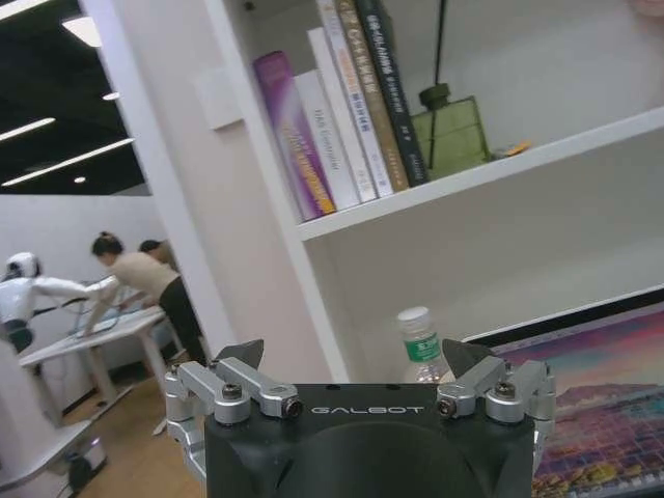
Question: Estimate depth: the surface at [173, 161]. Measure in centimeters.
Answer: approximately 70 cm

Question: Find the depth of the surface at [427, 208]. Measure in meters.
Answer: approximately 0.67 m

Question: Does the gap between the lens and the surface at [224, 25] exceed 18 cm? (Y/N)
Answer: Y

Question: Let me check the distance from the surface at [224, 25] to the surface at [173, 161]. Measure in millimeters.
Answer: approximately 328 mm

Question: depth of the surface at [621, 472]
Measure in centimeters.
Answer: approximately 36 cm

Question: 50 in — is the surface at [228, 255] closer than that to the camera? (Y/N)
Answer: Y

